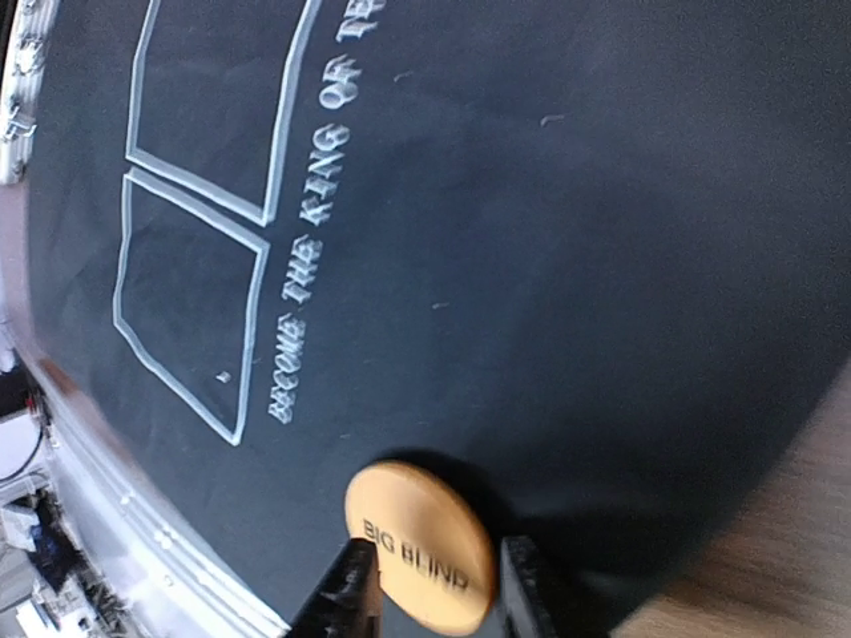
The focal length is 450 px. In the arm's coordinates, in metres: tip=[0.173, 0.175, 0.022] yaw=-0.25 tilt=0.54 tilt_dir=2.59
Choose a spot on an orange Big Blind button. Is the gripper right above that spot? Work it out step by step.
Orange Big Blind button: pixel (435, 557)
Spot straight below the gripper: (438, 557)
Gap right in the picture ≈ -0.001 m
Gap up in the picture ≈ 0.000 m
Picture right, in the arm's axes = (cos(yaw), sin(yaw)) = (cos(-0.25), sin(-0.25)) = (0.969, -0.247)
Picture up, in the arm's axes = (-sin(yaw), cos(yaw)) = (0.247, 0.969)
Move = gap right × picture right + gap up × picture up = -0.001 × (0.969, -0.247) + 0.000 × (0.247, 0.969) = (-0.001, 0.000) m
New position = tip + move = (0.173, 0.175) + (-0.001, 0.000) = (0.172, 0.175) m
Length of the move = √((-0.001)² + 0.000²) = 0.001 m
Lined up (within 0.02 m)? 0.001 < 0.02, so yes
